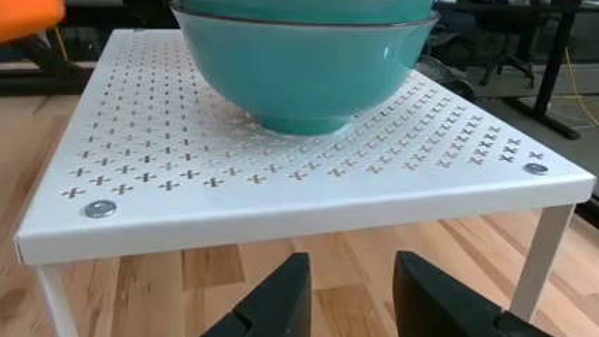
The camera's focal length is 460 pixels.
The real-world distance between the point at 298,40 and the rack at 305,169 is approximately 2.0 in.
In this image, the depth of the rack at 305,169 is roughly 7.3 in.
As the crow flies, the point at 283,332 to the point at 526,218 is 16.0 in.
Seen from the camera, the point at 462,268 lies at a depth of 13.6 in.
